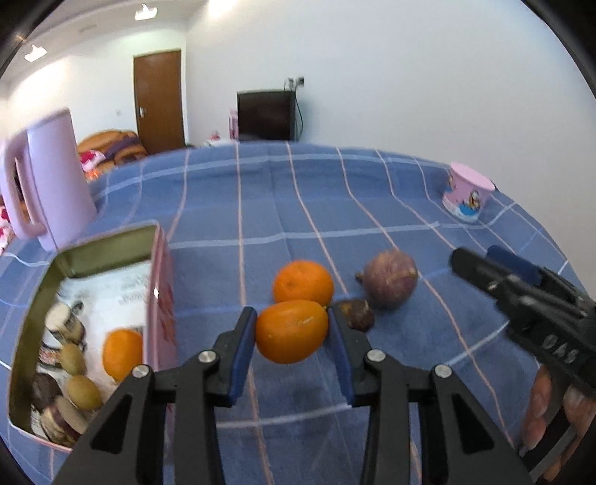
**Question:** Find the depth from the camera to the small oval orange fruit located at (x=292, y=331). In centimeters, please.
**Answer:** Approximately 10 centimeters.

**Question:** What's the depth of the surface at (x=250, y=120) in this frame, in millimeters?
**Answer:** Depth: 1723 millimeters.

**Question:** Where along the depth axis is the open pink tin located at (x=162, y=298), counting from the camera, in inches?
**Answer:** 6 inches or so.

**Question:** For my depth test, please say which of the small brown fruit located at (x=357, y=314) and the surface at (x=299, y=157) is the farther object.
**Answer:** Probably the surface at (x=299, y=157).

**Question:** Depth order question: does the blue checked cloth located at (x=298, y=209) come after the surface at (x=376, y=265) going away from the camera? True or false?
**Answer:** True

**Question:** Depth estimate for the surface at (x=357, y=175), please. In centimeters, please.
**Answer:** It's roughly 38 centimeters from the lens.

